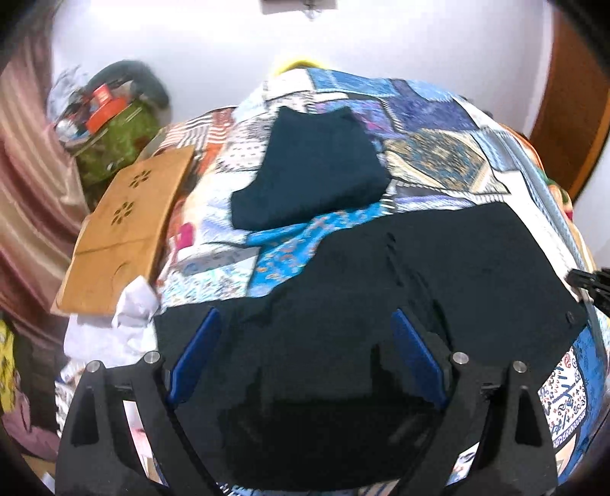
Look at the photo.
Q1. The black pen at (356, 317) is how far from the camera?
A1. not found

